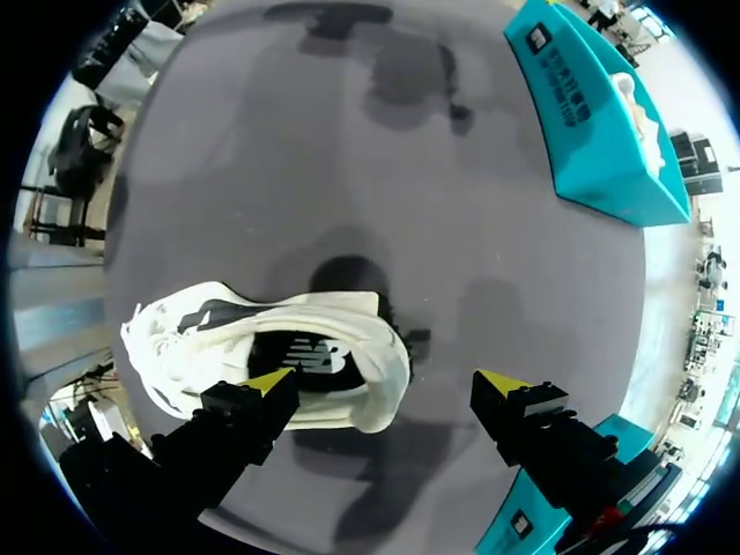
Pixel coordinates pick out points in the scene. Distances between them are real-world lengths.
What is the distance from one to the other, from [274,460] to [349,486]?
10.0cm

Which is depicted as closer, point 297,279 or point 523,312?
point 297,279

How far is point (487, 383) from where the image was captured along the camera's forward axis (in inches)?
3.56

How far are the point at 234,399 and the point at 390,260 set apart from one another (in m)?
0.18

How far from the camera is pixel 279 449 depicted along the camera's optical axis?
21.7cm

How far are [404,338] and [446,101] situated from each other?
269 mm

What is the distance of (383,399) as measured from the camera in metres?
0.11

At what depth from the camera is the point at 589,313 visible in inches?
10.26

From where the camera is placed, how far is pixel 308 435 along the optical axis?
0.22m

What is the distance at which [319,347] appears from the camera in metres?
0.18

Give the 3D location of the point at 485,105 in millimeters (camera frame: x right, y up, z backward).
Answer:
(123, 222, -223)

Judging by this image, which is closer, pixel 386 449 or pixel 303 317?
pixel 303 317

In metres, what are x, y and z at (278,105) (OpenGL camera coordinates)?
(-0.119, 0.197, -0.195)

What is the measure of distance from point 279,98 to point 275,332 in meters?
0.25

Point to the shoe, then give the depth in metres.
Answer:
[267,346], 0.173 metres

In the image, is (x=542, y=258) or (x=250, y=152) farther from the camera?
(x=542, y=258)

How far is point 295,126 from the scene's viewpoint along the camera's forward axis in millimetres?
200

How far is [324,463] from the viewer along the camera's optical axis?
0.22 metres
